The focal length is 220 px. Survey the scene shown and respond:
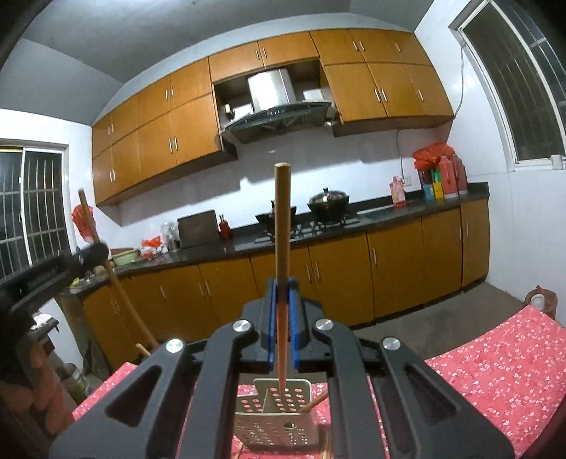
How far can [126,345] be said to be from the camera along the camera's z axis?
1.219 metres

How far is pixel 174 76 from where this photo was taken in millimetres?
1431

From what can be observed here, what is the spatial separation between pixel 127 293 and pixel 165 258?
48.4cm

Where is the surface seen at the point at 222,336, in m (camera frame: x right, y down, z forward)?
(-0.022, 0.039, 0.072)

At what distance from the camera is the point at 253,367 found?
6.6 cm

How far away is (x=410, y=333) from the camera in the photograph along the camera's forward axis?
1.136m

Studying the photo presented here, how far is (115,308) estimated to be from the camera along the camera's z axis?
49.16 inches

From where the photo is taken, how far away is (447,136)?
4.853 feet

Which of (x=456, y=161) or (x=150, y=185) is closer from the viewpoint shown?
(x=456, y=161)

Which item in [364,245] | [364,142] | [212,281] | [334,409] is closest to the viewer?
[334,409]

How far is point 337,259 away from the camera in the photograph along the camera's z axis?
1321mm

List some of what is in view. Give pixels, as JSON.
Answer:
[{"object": "holder", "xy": [279, 420]}, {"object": "red floral cloth", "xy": [495, 371]}]

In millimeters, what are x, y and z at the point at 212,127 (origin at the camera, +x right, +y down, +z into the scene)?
(-532, -791, 1473)

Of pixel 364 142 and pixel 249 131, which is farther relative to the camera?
pixel 364 142

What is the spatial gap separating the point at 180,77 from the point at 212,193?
1173 mm

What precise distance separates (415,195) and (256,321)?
2.081m

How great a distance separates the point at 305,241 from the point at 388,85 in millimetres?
1421

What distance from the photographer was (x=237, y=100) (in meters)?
1.766
